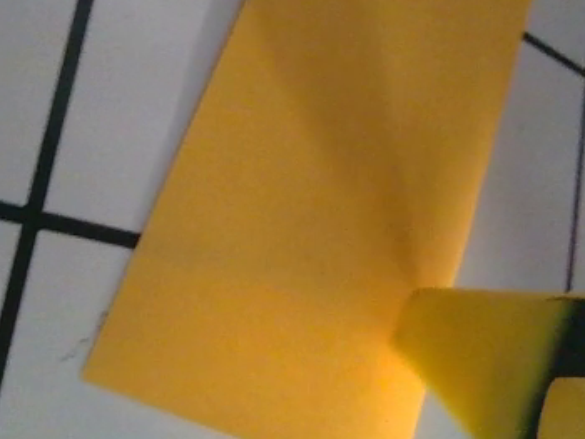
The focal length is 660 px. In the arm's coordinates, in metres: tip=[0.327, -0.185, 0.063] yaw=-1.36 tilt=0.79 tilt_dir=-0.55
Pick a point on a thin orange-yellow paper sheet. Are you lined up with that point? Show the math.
Thin orange-yellow paper sheet: at (318, 194)
Spot straight below the gripper: (76, 349)
Error right in the picture ≈ 0.067 m
Error up in the picture ≈ 0.034 m
Picture right, in the arm's axes = (cos(yaw), sin(yaw)) = (cos(-1.36), sin(-1.36)) = (0.209, -0.978)
Picture up, in the arm's axes = (-sin(yaw), cos(yaw)) = (0.978, 0.209)
Move = error right × picture right + error up × picture up = 0.067 × (0.209, -0.978) + 0.034 × (0.978, 0.209) = (0.047, -0.058) m
Goal = tip + move = (0.327, -0.185) + (0.047, -0.058) = (0.374, -0.243) m
Distance to move = √(0.047² + (-0.058)²) = 0.075 m
Lined up (within 0.02 m)? 0.075 ≥ 0.02, so no
